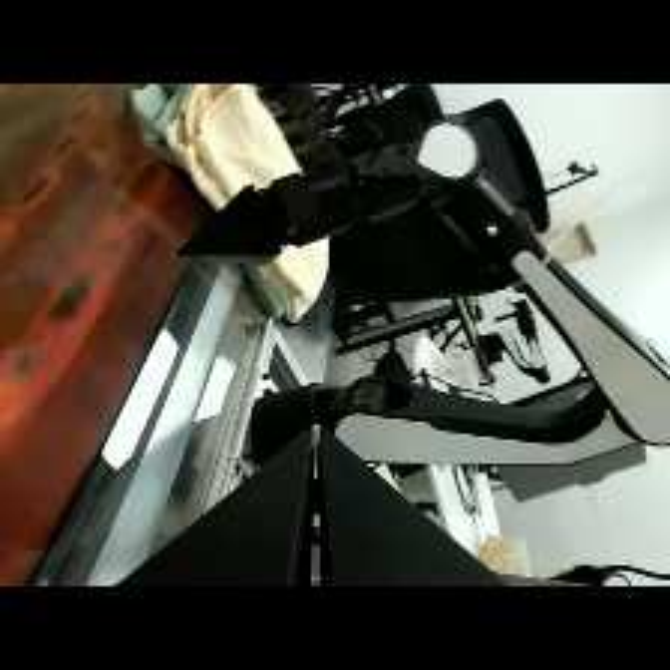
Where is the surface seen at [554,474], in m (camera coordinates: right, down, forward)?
(0.718, 0.379, 2.124)

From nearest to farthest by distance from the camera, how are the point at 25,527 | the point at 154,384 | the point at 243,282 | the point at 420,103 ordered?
the point at 25,527 → the point at 154,384 → the point at 243,282 → the point at 420,103

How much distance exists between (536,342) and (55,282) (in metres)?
3.167

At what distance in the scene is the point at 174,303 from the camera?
71.7 cm

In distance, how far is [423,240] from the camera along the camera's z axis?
1.688m

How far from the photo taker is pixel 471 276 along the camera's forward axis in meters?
1.695

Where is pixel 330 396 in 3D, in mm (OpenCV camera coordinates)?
(19, 52, 744)

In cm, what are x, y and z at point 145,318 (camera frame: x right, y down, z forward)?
(-15.2, -2.5, 65.2)

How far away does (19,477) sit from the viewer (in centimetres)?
45.5

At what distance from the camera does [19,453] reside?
46.0 cm

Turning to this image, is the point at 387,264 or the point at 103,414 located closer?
the point at 103,414

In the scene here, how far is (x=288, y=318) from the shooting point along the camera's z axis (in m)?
0.988

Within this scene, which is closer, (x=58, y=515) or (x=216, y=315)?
(x=58, y=515)

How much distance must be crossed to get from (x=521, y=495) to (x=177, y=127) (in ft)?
5.585

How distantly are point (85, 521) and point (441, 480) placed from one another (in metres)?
1.350

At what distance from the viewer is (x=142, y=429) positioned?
0.596 m

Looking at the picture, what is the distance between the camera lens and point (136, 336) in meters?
0.629

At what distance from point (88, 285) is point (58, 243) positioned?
0.134 ft

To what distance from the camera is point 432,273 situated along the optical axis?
1.726m

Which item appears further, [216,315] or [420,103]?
[420,103]

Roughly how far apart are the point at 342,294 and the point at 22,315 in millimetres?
1363

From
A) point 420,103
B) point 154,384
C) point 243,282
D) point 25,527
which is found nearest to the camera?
point 25,527

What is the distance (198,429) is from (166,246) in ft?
0.634
